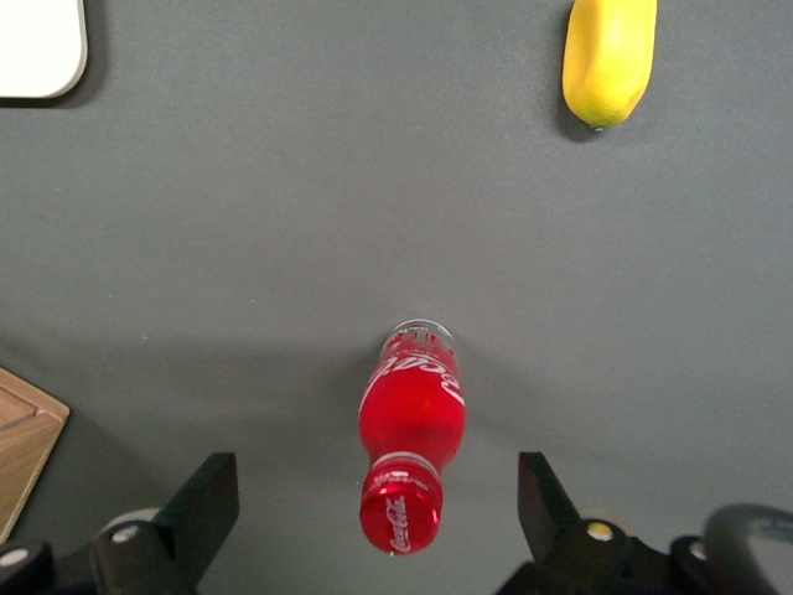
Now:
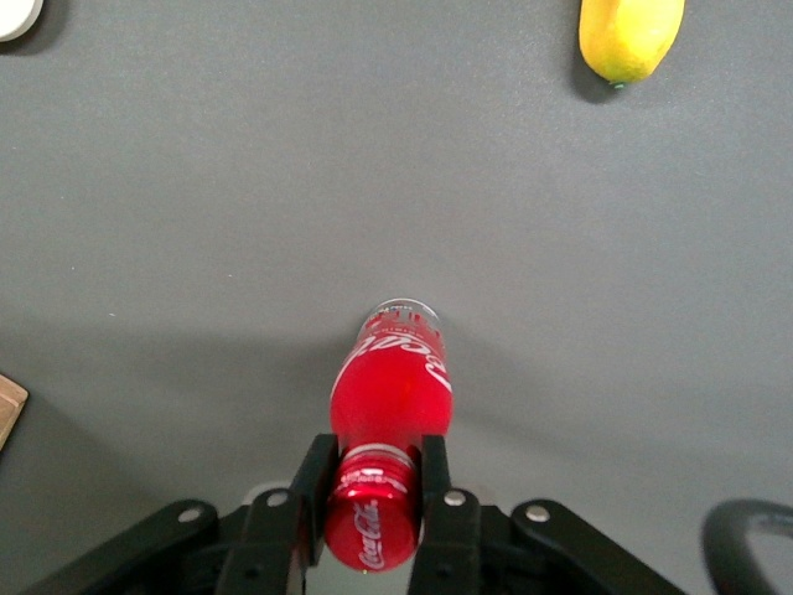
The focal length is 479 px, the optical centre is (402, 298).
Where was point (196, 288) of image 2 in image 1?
[221, 312]
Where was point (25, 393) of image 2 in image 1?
[67, 409]
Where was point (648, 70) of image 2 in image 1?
[623, 116]
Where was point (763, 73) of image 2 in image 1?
[728, 114]
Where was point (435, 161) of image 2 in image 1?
[436, 196]
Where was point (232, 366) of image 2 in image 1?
[254, 382]
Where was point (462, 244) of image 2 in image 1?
[462, 270]
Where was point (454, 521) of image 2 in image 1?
on the gripper
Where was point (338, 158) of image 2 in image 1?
[349, 194]
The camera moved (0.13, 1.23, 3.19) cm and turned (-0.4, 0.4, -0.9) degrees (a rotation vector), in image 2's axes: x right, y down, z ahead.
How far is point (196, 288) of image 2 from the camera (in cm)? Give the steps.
Same point in image 1: (221, 312)
Lens distortion: small
Corrected for the turn = (221, 312) rotated by (0.4, -0.4, 0.9) degrees = (217, 306)
Parallax in x = 217 − 196 = 21 px
Pixels from centre = 217 − 402 = -185 px
Depth = (focal length × move right − pixels from centre × move ahead) ÷ parallax = (479 × 0.13 − (-185) × 3.19) ÷ 21 = (62.27 − (-590.15)) ÷ 21 = 652.42 ÷ 21 = 31.1 cm
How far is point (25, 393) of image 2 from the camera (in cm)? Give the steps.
Same point in image 1: (67, 409)
Lens distortion: small
Corrected for the turn = (67, 409) rotated by (0.4, -0.4, 0.9) degrees = (61, 401)
Parallax in x = 61 − 25 = 36 px
Pixels from centre = 61 − 402 = -341 px
Depth = (focal length × move right − pixels from centre × move ahead) ÷ parallax = (479 × 0.13 − (-341) × 3.19) ÷ 36 = (62.27 − (-1087.79)) ÷ 36 = 1150.06 ÷ 36 = 31.9 cm
